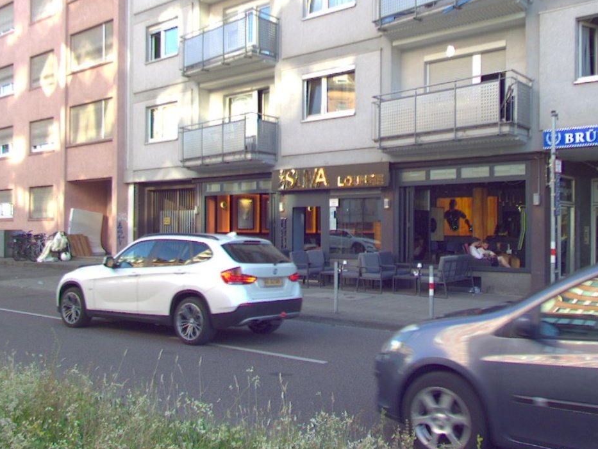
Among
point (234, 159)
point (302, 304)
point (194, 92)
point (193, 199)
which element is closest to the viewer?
point (302, 304)

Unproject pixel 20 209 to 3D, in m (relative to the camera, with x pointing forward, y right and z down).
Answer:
(29.27, -12.71, -0.68)

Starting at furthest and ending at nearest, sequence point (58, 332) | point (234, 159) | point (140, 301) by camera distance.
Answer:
point (234, 159) > point (58, 332) > point (140, 301)

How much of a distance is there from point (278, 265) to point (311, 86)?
10.8 metres

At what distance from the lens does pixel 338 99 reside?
17712mm

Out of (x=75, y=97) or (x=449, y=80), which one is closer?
(x=449, y=80)

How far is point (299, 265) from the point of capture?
847 centimetres

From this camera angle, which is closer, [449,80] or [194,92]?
[449,80]

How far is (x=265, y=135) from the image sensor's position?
60.4 feet

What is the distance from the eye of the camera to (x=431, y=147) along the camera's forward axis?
14774 millimetres

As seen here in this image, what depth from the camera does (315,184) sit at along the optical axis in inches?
691

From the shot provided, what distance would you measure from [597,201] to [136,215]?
50.6ft

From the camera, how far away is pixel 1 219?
30.9m

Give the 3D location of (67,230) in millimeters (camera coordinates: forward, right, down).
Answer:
(26006, -9374, 247)

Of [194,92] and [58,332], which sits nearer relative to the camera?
[58,332]

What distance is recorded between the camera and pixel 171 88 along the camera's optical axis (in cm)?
2195

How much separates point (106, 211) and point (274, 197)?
1120 centimetres

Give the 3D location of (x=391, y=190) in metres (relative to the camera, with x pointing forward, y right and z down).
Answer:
(16.23, 2.35, -0.83)

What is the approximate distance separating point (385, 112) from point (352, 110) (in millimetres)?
1844

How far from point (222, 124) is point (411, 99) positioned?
807 cm

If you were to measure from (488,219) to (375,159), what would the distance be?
21.7 ft

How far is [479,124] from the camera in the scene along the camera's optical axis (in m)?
13.4

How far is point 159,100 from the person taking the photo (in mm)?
22265
